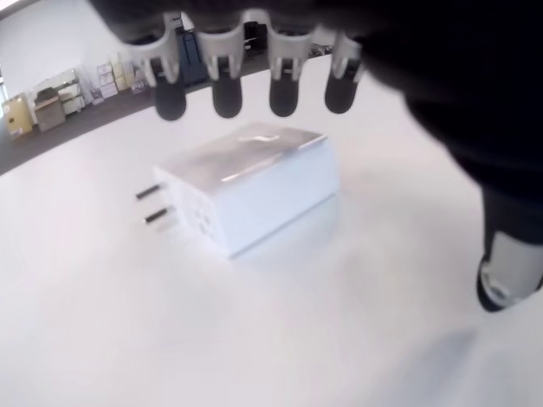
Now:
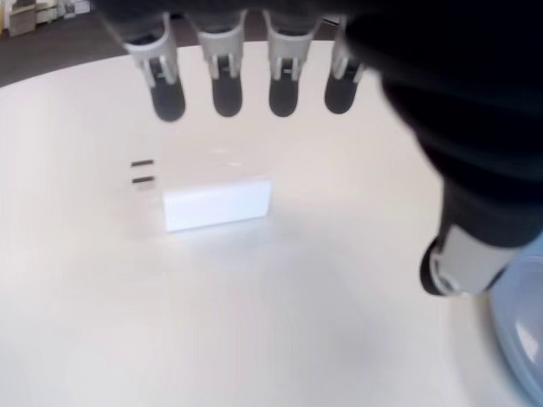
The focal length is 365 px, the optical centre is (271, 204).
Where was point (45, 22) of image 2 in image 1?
[74, 111]
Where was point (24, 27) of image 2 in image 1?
[54, 120]
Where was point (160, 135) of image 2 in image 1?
[32, 251]
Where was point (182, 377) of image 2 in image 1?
out of view
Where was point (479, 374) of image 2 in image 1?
out of view
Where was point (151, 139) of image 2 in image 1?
[20, 260]
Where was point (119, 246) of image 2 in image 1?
out of view
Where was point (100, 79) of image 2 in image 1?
[29, 177]
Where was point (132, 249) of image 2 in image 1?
out of view
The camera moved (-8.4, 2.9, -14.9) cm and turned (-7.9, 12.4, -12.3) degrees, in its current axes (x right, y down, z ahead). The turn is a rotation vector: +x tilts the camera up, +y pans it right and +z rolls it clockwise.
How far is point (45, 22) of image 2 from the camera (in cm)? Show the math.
In image 1: (74, 111)
Lens distortion: too large to triangulate
Estimated depth: about 381.9 cm
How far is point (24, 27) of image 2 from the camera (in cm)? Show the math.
In image 1: (54, 120)
Lens distortion: too large to triangulate
Estimated depth: about 352.6 cm
